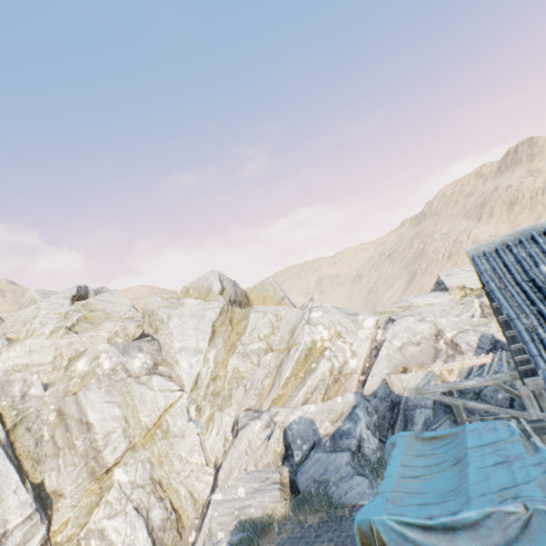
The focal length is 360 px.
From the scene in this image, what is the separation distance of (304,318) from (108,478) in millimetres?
14586

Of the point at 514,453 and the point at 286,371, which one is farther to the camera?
the point at 286,371

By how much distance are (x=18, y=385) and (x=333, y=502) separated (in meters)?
22.6

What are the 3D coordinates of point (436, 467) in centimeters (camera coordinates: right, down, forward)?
(292, 346, 685)

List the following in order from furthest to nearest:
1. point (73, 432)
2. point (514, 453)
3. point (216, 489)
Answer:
1. point (73, 432)
2. point (216, 489)
3. point (514, 453)

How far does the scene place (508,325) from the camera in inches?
286

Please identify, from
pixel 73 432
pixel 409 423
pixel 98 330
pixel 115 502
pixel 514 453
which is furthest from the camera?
pixel 98 330

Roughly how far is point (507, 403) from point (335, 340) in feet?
28.3

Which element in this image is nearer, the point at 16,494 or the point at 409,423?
the point at 409,423

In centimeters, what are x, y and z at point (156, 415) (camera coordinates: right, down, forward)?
(-726, 870, 2267)

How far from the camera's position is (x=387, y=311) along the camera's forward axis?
30.6 meters

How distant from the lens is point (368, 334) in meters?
21.2

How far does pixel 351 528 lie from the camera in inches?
452

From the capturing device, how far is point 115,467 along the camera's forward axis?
2130 cm

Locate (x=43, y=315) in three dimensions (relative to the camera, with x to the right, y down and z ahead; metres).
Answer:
(-18.30, 3.31, 28.22)

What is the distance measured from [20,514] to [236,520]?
49.1ft

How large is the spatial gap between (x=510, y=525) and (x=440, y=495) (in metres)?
1.09

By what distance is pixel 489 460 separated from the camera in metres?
6.21

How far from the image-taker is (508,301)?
5.64m

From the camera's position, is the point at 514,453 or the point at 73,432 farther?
the point at 73,432

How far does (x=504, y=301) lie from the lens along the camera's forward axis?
222 inches

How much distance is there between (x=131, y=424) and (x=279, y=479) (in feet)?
37.4

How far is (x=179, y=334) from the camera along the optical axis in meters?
25.9
